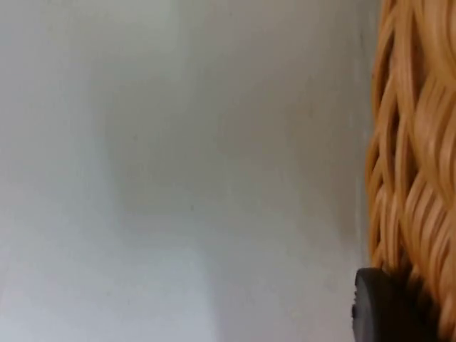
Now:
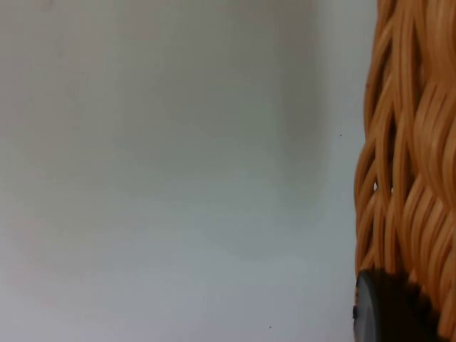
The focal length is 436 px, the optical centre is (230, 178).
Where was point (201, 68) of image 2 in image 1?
out of view
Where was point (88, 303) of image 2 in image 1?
out of view
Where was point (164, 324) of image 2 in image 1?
out of view
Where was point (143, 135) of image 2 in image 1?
out of view
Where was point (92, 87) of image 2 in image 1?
out of view
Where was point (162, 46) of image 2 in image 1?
out of view
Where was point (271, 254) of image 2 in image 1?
out of view
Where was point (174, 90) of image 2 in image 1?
out of view
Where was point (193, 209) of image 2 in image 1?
out of view
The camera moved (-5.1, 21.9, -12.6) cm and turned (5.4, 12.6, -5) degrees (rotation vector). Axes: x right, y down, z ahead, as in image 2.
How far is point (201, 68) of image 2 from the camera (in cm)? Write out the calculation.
Same point in image 1: out of view, so can't triangulate
Depth by eye ~ 26.2 cm
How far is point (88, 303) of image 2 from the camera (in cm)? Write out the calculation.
Same point in image 1: out of view, so can't triangulate
Depth by eye ~ 25.8 cm
